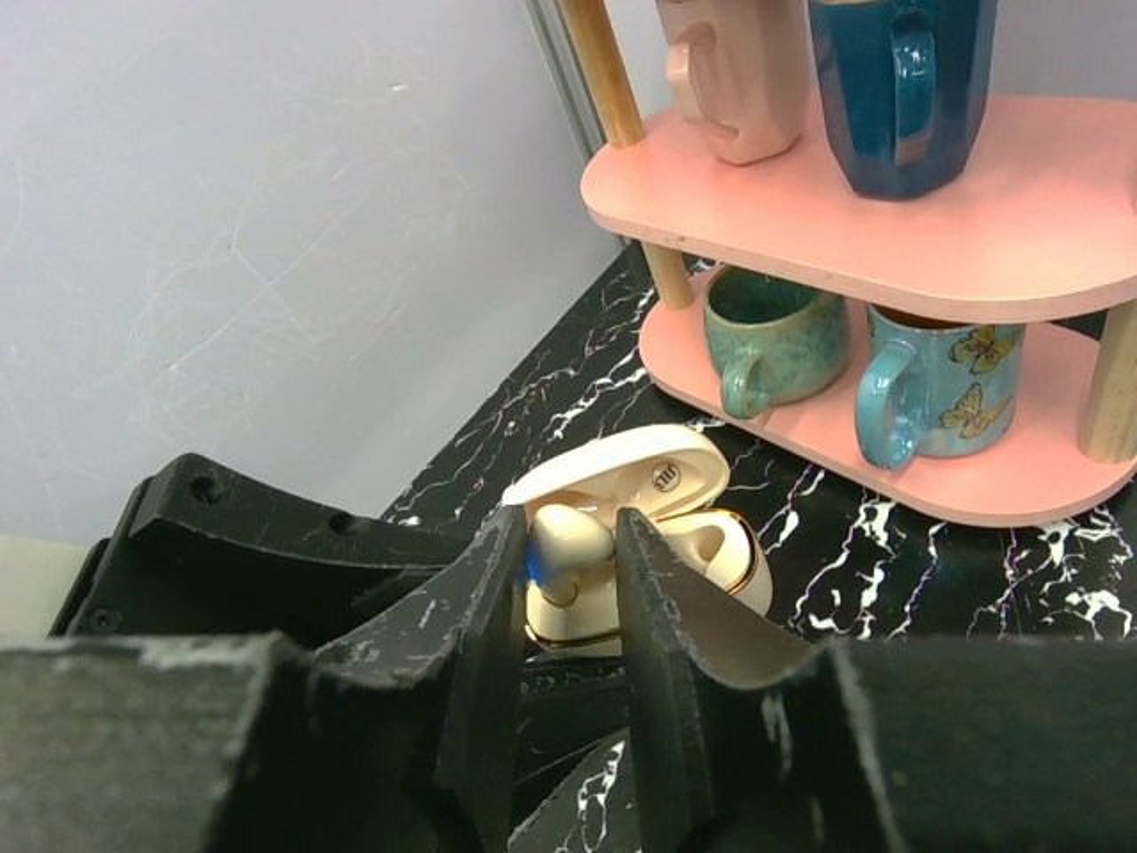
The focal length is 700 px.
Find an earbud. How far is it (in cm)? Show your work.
Position in the image: (571, 541)
Opposite edges: (533, 580), (590, 516)
Size in pixels = √((590 − 533)² + (580 − 516)²) = 86 px
Physical size ≈ 1.8 cm
Distance from the camera = focal length × physical size / size in pixels = 700 × 1.8 / 86 = 14.7 cm
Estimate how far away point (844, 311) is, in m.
0.496
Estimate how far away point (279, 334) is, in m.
0.587
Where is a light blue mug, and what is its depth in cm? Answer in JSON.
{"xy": [937, 391], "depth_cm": 40.5}
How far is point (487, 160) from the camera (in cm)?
69.3
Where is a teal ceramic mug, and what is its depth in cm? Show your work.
Position in the image: (779, 336)
Opposite edges: (709, 349), (848, 316)
Size in pixels = √((848 − 709)² + (349 − 316)²) = 143 px
Physical size ≈ 10.0 cm
Distance from the camera = focal length × physical size / size in pixels = 700 × 10.0 / 143 = 49.0 cm
